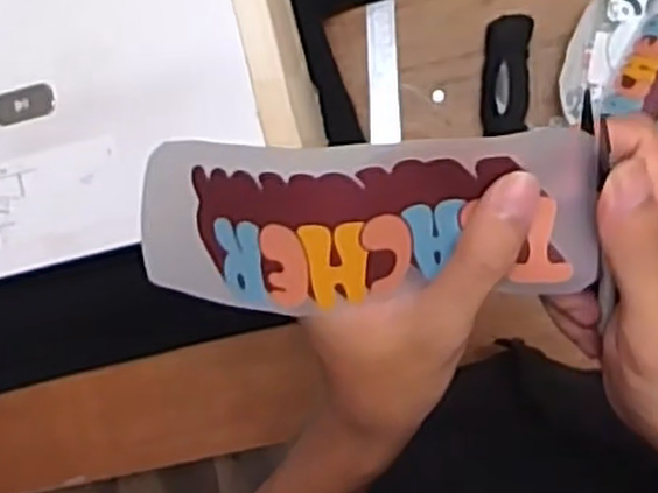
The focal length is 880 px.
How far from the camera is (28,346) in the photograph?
0.856m

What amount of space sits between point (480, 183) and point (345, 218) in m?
0.046

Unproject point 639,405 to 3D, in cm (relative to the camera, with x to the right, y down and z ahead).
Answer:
(10.8, 5.5, 30.0)

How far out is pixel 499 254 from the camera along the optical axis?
284 mm

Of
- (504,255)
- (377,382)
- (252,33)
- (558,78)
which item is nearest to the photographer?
(504,255)

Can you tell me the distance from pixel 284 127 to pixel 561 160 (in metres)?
0.364

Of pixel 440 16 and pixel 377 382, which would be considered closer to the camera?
pixel 377 382

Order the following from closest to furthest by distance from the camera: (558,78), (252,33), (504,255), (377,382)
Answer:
(504,255) < (377,382) < (252,33) < (558,78)

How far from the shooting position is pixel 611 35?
2.453 feet

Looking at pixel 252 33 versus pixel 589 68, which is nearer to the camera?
pixel 252 33

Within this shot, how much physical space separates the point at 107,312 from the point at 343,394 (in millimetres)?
604

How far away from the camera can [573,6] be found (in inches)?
30.03

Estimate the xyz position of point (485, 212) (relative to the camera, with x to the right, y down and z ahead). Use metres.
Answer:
(0.052, -0.011, 0.288)

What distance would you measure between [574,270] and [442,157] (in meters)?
0.061

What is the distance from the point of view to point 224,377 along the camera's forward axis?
85.6 centimetres

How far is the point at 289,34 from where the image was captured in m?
0.647

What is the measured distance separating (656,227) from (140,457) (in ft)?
2.217

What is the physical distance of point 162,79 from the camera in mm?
665

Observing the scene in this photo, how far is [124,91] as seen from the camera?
2.178 feet

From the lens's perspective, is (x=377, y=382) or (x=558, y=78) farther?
(x=558, y=78)

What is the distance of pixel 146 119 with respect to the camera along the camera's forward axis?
0.664 metres

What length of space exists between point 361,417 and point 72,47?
0.448 m

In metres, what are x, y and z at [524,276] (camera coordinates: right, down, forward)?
(0.068, 0.010, 0.301)
